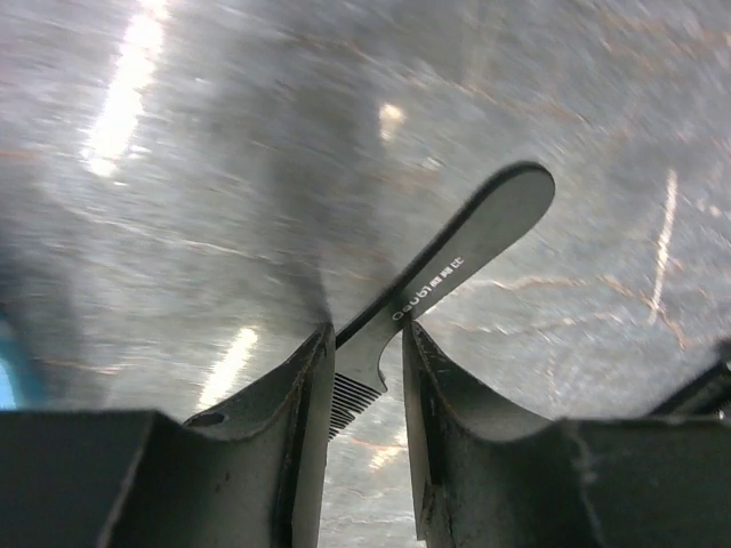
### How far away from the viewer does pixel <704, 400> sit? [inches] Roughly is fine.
Approx. 8 in

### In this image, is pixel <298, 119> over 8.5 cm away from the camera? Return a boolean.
True

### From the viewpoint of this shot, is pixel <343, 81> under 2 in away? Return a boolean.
False

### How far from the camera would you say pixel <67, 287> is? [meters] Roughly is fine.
Approx. 0.12 m

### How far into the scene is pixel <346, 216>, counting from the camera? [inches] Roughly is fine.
Approx. 5 in

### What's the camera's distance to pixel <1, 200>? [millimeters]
Approx. 106 mm

